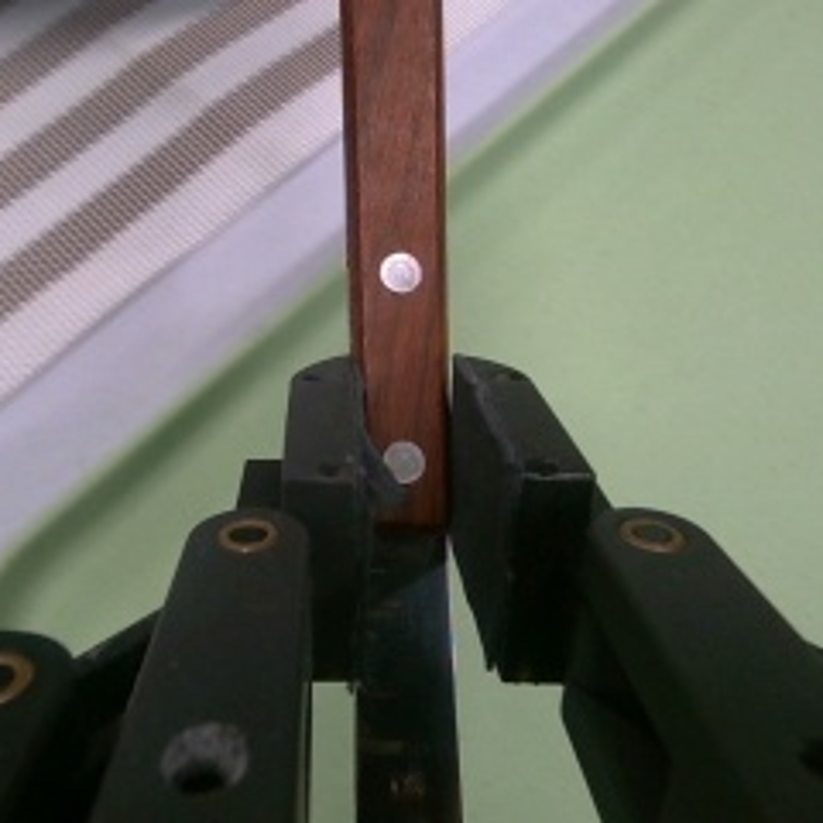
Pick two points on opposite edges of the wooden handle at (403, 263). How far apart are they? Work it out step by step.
Physical size ≈ 1.2 cm
Edges: (351, 265), (443, 262)
Size in the image = √((443 - 351)² + (265 - 262)²) = 92 px
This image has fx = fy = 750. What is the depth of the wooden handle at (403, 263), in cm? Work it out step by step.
Depth = focal length · physical size / size in the image = 750 · 1.2 / 92 = 9.8 cm
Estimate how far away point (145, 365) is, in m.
0.16
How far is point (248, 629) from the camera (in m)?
0.06
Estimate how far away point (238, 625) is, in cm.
6.1
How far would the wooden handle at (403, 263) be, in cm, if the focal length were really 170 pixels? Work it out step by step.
Depth = focal length · physical size / size in the image = 170 · 1.2 / 92 = 2.2 cm
